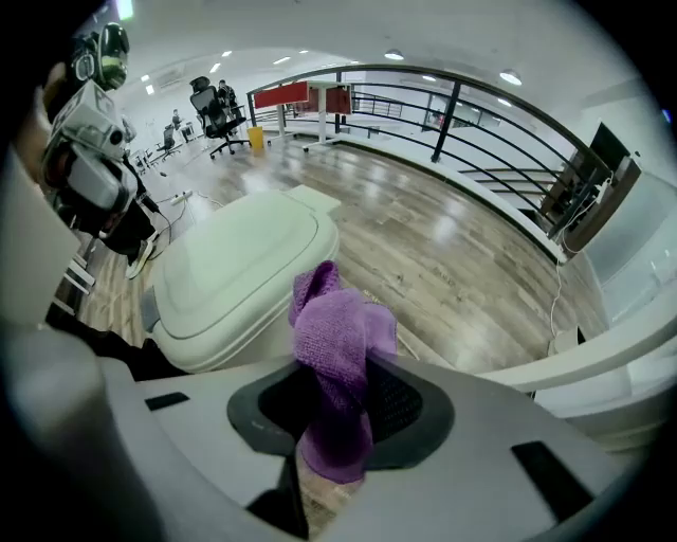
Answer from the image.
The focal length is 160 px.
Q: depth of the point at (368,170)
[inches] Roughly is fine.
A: The depth is 49 inches.
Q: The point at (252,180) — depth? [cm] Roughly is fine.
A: I'd say 114 centimeters.
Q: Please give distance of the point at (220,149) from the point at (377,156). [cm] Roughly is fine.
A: ~245 centimeters
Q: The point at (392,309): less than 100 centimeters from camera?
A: Yes
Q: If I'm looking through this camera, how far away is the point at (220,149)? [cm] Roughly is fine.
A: Somewhere near 181 centimeters.
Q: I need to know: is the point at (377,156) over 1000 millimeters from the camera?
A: Yes
